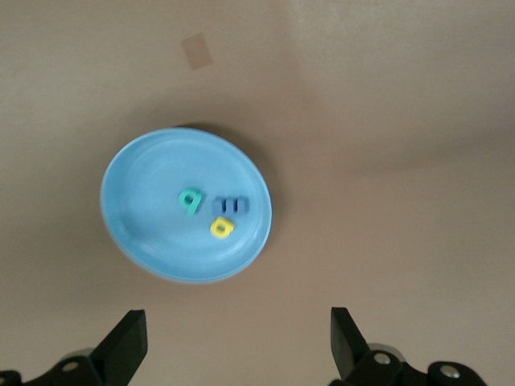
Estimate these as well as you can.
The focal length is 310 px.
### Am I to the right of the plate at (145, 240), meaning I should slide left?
Yes.

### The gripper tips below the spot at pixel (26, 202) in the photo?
Yes.

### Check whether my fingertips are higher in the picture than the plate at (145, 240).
No.

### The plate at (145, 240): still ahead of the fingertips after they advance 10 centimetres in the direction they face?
Yes.

